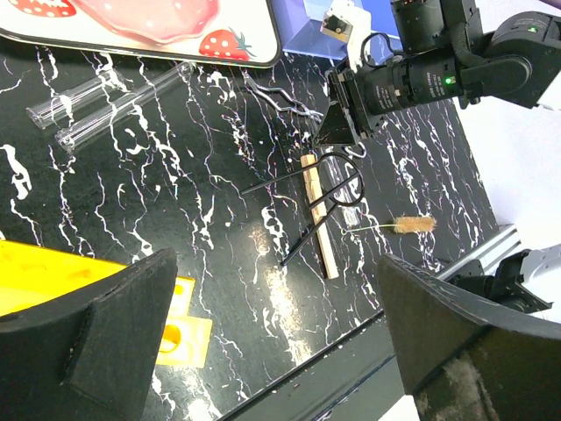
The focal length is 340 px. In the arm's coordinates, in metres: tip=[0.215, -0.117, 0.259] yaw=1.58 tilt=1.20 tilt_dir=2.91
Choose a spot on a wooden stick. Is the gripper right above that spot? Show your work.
Wooden stick: at (310, 175)
Spot straight below the gripper: (151, 285)
Offset right in the picture ≈ 0.193 m
Offset up in the picture ≈ 0.157 m
Picture right, in the arm's axes = (cos(yaw), sin(yaw)) = (cos(1.58), sin(1.58)) = (-0.009, 1.000)
Picture up, in the arm's axes = (-sin(yaw), cos(yaw)) = (-1.000, -0.009)
Move = offset right · picture right + offset up · picture up = 0.193 · (-0.009, 1.000) + 0.157 · (-1.000, -0.009) = (-0.159, 0.192) m
Target = tip + move = (0.215, -0.117) + (-0.159, 0.192) = (0.056, 0.075) m
Length of the move = √((-0.159)² + 0.192²) = 0.249 m
Lined up (within 0.02 m)? 0.249 ≥ 0.02, so no
